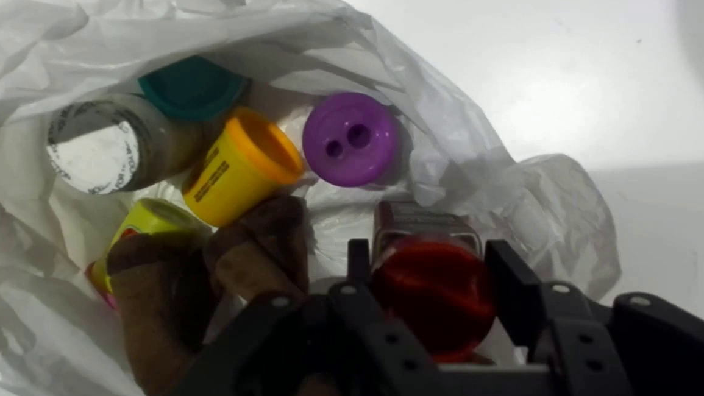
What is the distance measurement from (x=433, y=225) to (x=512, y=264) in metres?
0.039

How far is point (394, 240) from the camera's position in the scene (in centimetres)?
16.5

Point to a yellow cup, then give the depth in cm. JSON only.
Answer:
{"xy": [220, 187], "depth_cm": 23.3}

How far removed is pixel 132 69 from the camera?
6.03 inches

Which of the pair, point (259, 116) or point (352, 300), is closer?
point (352, 300)

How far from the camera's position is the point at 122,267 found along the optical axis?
217 millimetres

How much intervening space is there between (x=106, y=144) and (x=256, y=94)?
0.095 metres

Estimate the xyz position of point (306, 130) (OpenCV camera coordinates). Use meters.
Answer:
(-0.022, -0.032, 0.213)

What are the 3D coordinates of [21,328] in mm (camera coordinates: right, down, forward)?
(-153, 60, 204)

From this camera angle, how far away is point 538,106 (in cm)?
26.1

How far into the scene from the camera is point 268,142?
236 mm

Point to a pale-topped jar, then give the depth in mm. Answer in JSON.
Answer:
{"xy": [95, 158], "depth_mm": 188}

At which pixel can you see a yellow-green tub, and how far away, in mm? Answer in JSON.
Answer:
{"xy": [159, 219], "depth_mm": 246}

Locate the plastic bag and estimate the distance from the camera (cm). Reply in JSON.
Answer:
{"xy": [23, 70], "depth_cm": 15.0}

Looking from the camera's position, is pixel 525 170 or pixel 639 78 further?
pixel 639 78

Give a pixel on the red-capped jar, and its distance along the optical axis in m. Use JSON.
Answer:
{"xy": [434, 300], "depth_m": 0.151}

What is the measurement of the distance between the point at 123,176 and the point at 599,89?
253mm

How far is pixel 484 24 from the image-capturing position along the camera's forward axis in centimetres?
25.1

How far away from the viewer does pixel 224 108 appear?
0.694 feet

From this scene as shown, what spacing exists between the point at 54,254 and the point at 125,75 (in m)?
0.118

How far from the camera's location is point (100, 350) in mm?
218

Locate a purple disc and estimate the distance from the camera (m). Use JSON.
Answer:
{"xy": [349, 120], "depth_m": 0.207}

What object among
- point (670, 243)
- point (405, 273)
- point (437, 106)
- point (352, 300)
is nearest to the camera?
point (352, 300)
